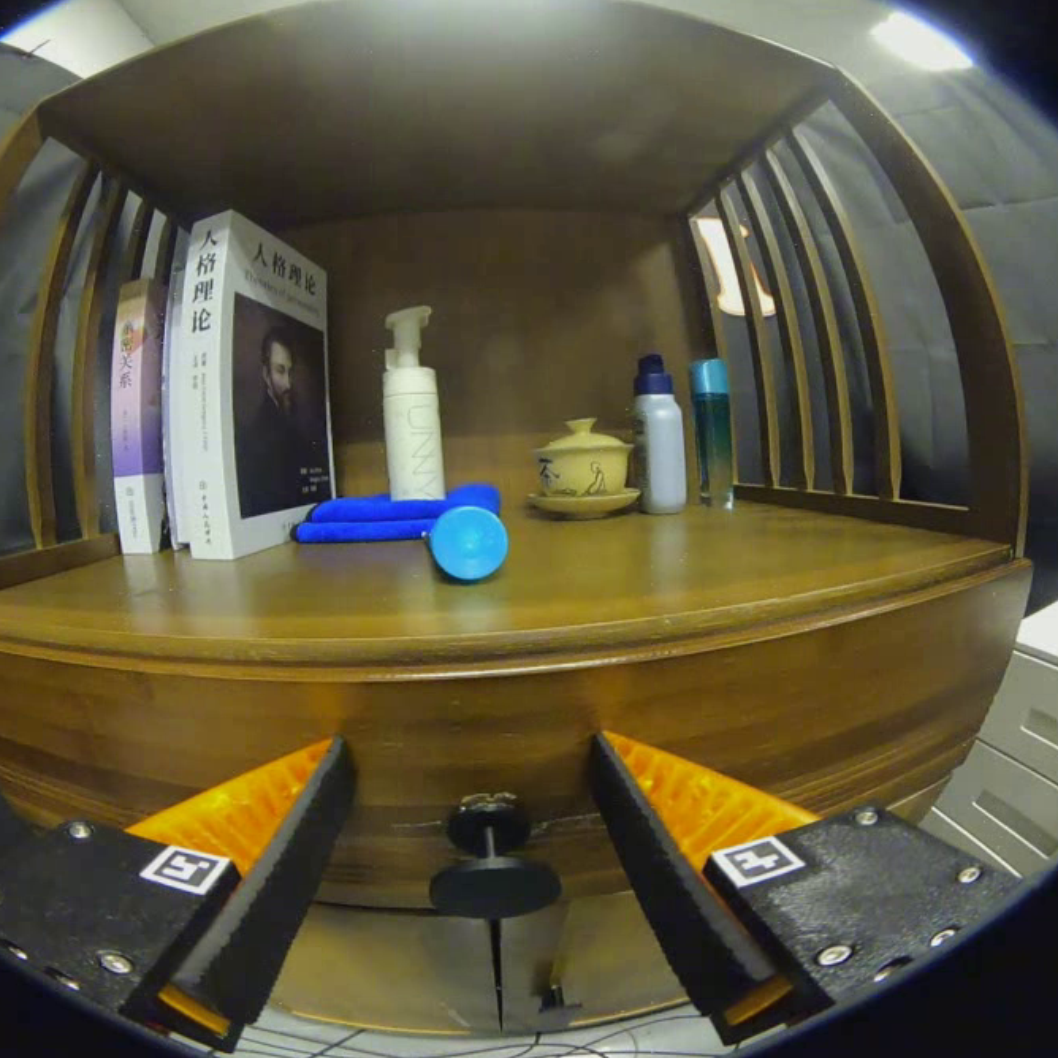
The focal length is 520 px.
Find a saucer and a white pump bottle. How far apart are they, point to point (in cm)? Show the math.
Saucer: pixel (570, 506), depth ≈ 37.6 cm
White pump bottle: pixel (409, 379), depth ≈ 38.1 cm
Offset across the image ≈ 16.4 cm
Depth offset = 38.1 - 37.6 = 0.5 cm
Straight-line distance = √(offset across the image² + depth offset²) = √(16.4² + 0.5²) = 16.4 cm
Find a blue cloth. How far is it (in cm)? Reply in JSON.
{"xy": [366, 517], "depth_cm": 35.3}
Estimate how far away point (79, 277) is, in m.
0.25
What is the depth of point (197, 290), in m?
0.27
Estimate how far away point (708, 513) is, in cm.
37.0
